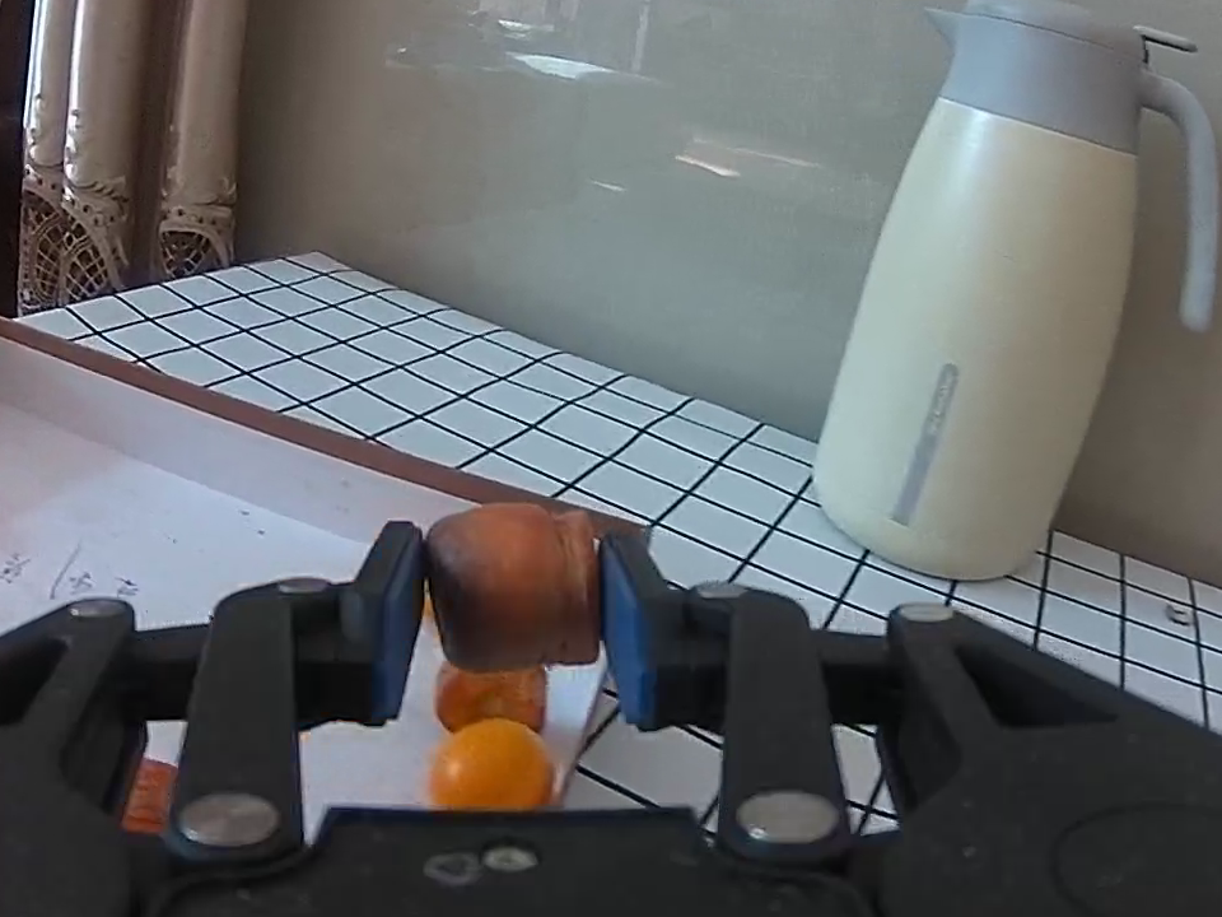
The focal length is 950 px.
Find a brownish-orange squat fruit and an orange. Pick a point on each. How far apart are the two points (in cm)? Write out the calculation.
Brownish-orange squat fruit: pixel (467, 697), depth ≈ 27.3 cm
Orange: pixel (488, 766), depth ≈ 24.2 cm
Difference across the image ≈ 1.1 cm
Depth difference = 27.3 - 24.2 = 3.1 cm
Total distance = √(difference across the image² + depth difference²) = √(1.1² + 3.1²) = 3.3 cm
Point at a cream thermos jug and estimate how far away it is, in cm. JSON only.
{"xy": [997, 278], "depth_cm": 37.7}
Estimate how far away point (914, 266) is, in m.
0.408
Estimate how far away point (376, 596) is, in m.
0.107
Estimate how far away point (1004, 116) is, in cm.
37.3
